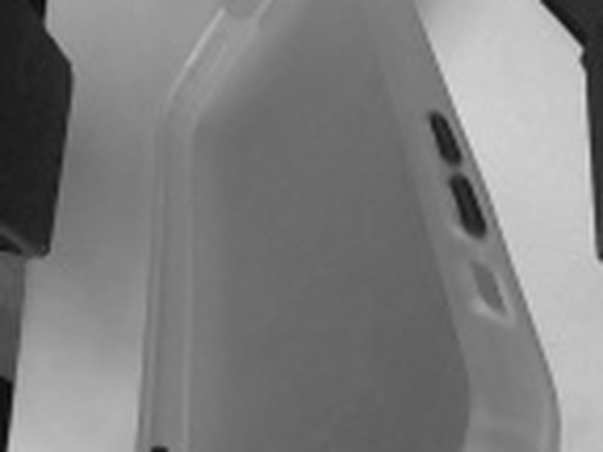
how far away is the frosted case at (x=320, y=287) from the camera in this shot ~13.0 centimetres.
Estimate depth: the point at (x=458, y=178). ~10.7 centimetres.
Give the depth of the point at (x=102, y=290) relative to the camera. ~36.7 centimetres.
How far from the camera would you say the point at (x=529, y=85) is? ~23.6 centimetres.
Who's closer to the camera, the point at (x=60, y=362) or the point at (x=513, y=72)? The point at (x=513, y=72).
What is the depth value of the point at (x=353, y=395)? ~11.1 centimetres.
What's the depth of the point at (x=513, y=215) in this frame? ~26.3 centimetres.
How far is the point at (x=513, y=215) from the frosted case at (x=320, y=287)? ~14.5 centimetres.
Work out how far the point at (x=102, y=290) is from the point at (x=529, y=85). ~19.9 centimetres.
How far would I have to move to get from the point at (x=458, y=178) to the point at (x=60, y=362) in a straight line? ~32.8 centimetres.
